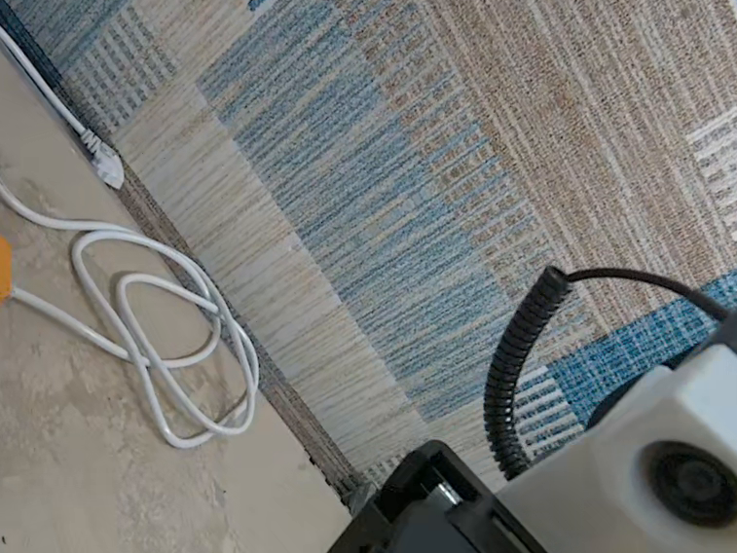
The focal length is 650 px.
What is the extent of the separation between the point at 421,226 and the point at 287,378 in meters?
0.22

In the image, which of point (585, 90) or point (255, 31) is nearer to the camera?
point (585, 90)

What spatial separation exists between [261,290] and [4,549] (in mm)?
371

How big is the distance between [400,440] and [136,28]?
1.526 ft

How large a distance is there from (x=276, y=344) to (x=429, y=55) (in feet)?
1.03

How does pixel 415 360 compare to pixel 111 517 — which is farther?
pixel 415 360

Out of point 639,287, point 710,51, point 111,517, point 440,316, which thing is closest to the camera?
point 111,517

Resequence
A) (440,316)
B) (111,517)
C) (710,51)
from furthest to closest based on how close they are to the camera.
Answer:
1. (440,316)
2. (710,51)
3. (111,517)

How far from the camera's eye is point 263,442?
61.5 cm

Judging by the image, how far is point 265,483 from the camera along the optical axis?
1.927ft

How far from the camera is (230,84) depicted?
64.2 cm

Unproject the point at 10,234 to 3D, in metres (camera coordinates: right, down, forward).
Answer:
(-0.269, -0.026, 0.501)

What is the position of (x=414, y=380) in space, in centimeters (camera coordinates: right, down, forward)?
(4.8, 10.7, 69.1)

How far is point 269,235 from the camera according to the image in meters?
0.68

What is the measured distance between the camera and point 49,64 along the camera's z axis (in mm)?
681

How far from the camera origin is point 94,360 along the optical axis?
501 mm

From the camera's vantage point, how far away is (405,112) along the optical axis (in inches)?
23.95

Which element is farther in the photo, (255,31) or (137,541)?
(255,31)

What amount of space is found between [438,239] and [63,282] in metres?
0.33

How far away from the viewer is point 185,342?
0.60 metres

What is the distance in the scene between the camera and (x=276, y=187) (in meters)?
0.66

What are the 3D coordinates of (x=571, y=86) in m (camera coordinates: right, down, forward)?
(0.167, -0.142, 0.569)

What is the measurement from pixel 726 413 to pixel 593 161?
0.48 metres
